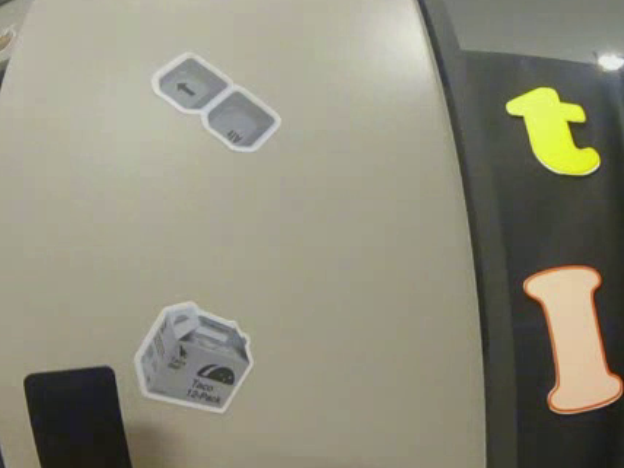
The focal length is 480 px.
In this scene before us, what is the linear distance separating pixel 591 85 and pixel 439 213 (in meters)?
1.088

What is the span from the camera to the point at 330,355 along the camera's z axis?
0.821 ft

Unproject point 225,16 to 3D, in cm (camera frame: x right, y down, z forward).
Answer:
(-6.3, -18.8, 30.7)

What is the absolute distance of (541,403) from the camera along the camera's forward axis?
0.725m

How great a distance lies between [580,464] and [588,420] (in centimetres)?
10.1

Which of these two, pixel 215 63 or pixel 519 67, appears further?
pixel 519 67

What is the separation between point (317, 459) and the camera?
23.4cm

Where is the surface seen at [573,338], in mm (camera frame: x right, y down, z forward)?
(505, 204, 768)

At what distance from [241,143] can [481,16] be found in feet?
4.101

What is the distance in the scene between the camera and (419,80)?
0.985 ft

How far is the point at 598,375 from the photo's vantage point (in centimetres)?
73.8

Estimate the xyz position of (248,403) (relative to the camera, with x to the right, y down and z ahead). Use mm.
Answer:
(-36, 105, 239)

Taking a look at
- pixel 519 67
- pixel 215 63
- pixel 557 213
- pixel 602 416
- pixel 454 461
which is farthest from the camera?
pixel 519 67

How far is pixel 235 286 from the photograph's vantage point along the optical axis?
0.837 feet

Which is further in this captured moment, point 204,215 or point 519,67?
point 519,67

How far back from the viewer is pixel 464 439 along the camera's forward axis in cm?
24.2

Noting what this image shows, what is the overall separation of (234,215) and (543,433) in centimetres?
76.8

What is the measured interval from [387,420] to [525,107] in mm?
1006

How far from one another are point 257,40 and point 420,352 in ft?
0.854

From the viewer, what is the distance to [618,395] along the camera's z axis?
0.721 metres

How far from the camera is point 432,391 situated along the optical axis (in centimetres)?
24.8

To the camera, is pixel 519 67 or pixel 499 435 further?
pixel 519 67

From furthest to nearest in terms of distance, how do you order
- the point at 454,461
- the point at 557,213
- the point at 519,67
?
the point at 519,67
the point at 557,213
the point at 454,461
